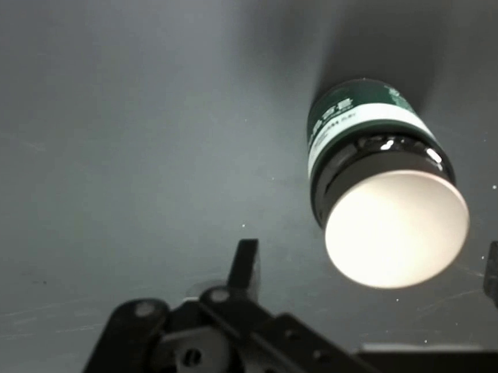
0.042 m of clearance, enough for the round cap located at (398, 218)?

No.

